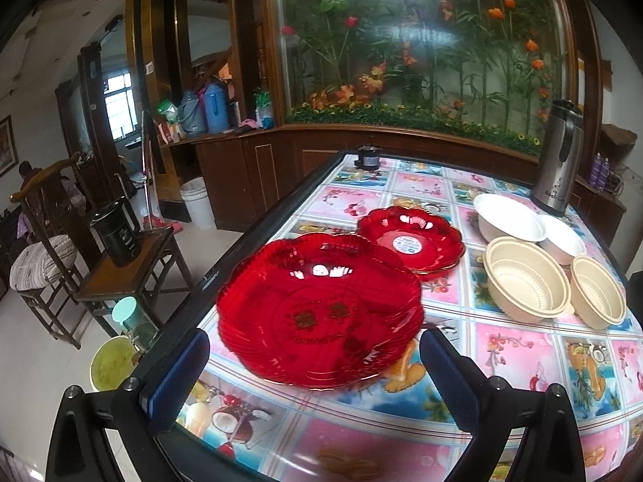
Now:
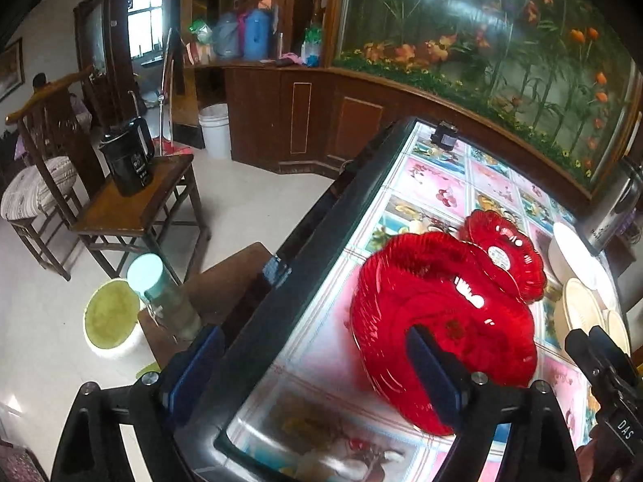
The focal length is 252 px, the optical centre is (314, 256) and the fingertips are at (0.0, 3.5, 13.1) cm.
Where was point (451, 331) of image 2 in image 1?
[334, 312]
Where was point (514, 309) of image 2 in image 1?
[402, 281]
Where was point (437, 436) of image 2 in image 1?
[311, 403]
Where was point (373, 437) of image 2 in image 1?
[244, 396]
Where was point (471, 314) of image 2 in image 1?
[360, 296]
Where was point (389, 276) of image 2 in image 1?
[265, 276]
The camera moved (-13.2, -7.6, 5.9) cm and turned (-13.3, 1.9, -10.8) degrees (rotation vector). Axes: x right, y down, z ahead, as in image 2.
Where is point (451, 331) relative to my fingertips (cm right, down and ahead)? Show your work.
Same point in image 1: (334, 312)
Lens distortion: too large to triangulate
Depth: about 22.0 cm
Right of the camera: about 13.9 cm
Down from the camera: about 7.6 cm
Offset = (right, down, depth) - fingertips = (13.9, 7.6, 22.0) - (0.0, 3.5, 13.1) = (13.9, 4.1, 8.9) cm
Between the fingers? no
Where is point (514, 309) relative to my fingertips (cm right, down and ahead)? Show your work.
Same point in image 1: (402, 281)
Lens distortion: too large to triangulate
Depth: about 22.5 cm
Right of the camera: about 23.8 cm
Down from the camera: about 6.3 cm
Offset = (right, down, depth) - fingertips = (23.8, 6.3, 22.5) - (0.0, 3.5, 13.1) = (23.8, 2.8, 9.4) cm
Between the fingers? no
